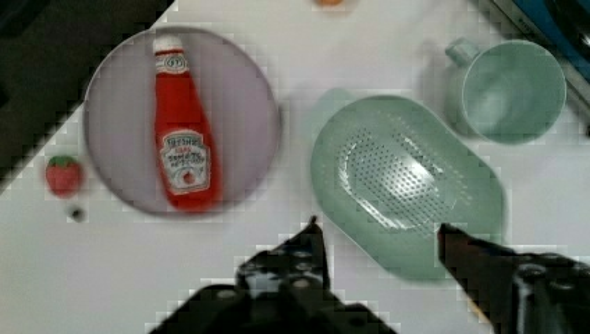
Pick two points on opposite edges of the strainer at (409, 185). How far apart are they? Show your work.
True size ≈ 17.7 cm
Edge pixels: (356, 242), (456, 137)
Size in the image = sqrt((456 - 356)^2 + (242 - 137)^2) = 145 px
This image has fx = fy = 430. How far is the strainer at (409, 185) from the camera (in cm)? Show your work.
Depth = focal length * true size / size in the image = 430 * 17.7 / 145 = 52.5 cm
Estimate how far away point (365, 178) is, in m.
0.546
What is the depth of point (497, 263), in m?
0.136
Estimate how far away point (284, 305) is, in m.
0.104
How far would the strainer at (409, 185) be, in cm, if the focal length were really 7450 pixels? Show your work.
Depth = focal length * true size / size in the image = 7450 * 17.7 / 145 = 909.4 cm
